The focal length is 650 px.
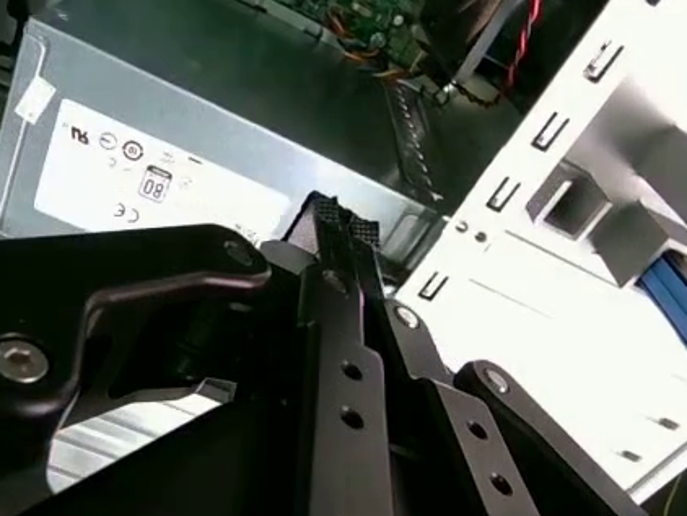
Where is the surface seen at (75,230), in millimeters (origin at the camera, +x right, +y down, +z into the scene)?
(-93, -10, 216)

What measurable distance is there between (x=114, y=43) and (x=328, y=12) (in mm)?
145

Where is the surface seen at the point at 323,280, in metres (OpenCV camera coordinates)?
(-0.004, 0.004, 0.121)

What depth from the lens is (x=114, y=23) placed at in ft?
0.685

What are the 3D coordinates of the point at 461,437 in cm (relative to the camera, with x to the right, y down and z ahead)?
(1.6, 2.5, 9.0)

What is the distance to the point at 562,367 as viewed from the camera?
1.515 ft

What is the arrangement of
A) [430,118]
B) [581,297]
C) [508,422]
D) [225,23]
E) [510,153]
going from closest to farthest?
[508,422] → [510,153] → [225,23] → [430,118] → [581,297]

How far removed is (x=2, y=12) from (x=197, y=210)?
0.198 m

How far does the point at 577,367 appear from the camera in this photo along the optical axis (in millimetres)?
462

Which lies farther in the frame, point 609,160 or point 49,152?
point 609,160

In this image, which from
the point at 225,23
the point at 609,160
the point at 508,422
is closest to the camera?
the point at 508,422

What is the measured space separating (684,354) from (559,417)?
9.5 cm

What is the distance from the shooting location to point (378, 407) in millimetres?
88

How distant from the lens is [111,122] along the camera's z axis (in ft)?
0.646

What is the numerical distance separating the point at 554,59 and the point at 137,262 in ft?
0.455

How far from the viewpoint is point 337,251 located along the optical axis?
0.461 feet

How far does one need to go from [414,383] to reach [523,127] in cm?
10.6

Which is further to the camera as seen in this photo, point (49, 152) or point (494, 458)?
point (49, 152)

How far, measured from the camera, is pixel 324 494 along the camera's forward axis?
68mm

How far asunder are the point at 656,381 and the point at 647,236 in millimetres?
152

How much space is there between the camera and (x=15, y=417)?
0.208 ft

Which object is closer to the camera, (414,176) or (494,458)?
(494,458)

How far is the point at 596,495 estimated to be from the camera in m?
0.098
